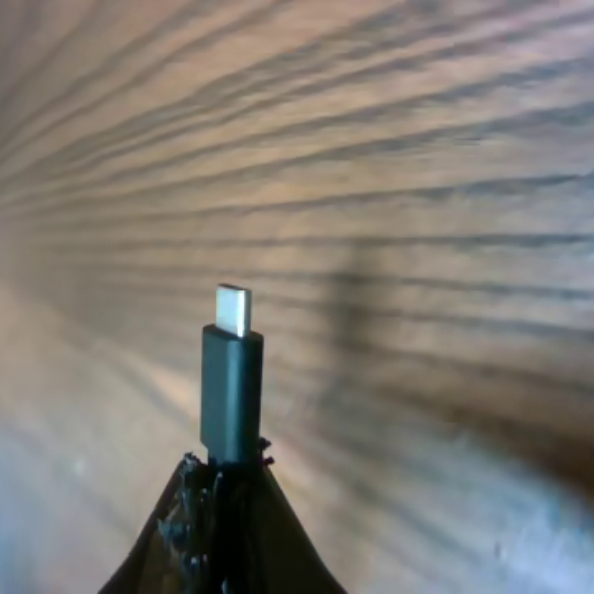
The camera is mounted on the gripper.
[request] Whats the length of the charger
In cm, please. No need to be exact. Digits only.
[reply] 3
